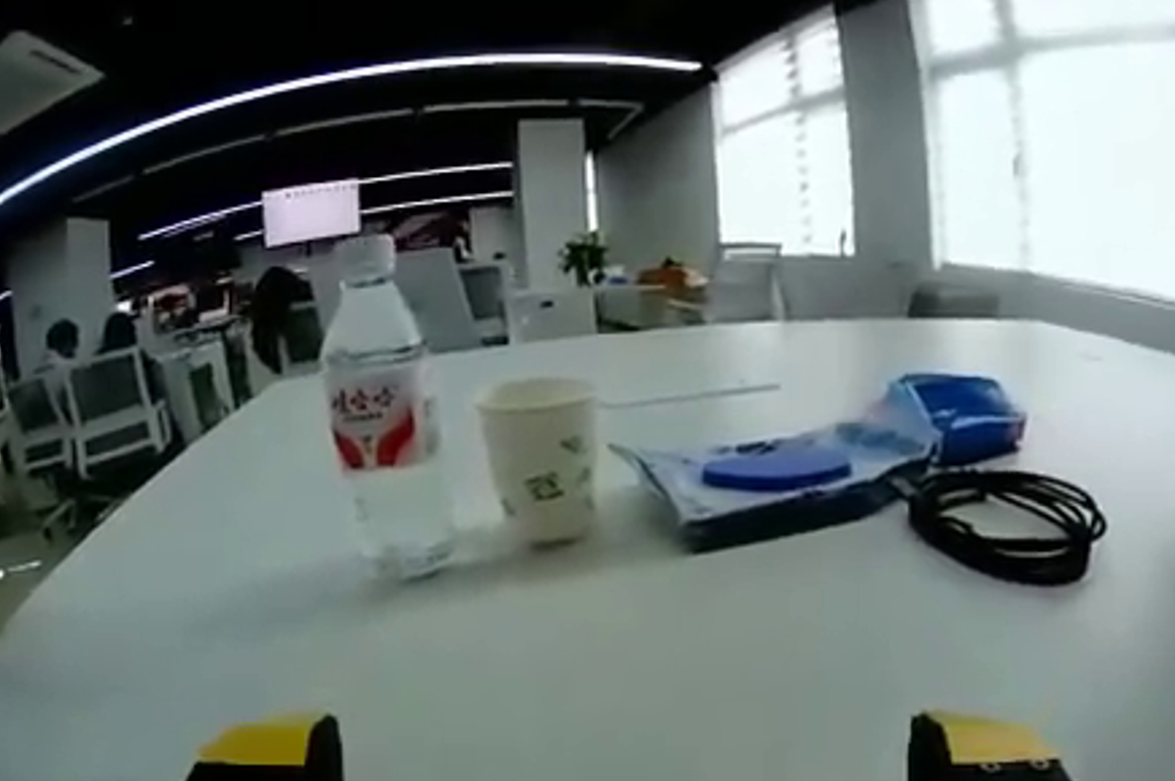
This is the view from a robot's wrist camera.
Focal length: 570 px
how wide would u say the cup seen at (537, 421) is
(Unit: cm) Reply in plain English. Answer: The width across the cup seen at (537, 421) works out to 5.6 cm.
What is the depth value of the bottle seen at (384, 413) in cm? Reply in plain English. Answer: The camera is separated from the bottle seen at (384, 413) by 25.3 cm.
